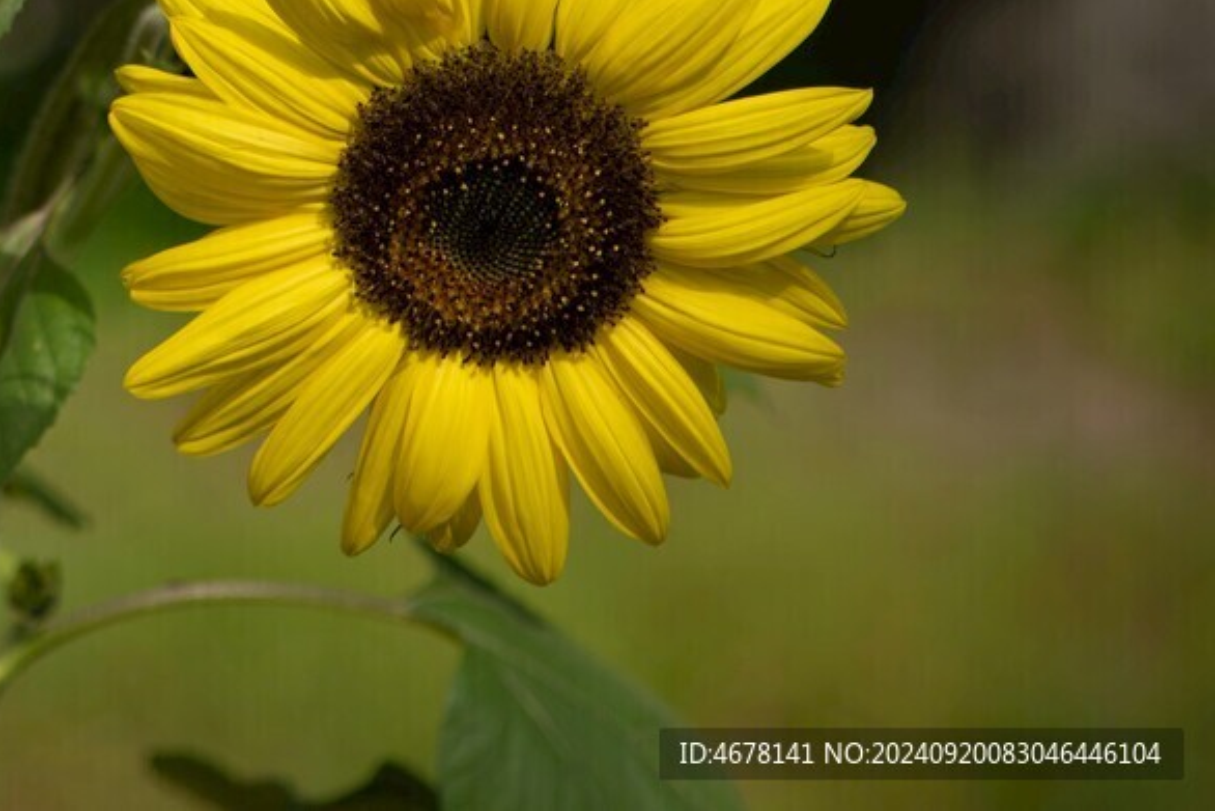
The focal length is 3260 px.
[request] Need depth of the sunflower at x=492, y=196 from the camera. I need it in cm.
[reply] That's 54.4 cm.
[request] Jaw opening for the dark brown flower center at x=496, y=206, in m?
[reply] 0.054 m or so.
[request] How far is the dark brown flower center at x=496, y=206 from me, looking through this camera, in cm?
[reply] I'd estimate 54.4 cm.
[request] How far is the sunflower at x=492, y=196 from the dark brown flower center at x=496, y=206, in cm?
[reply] That's roughly 0.2 cm.
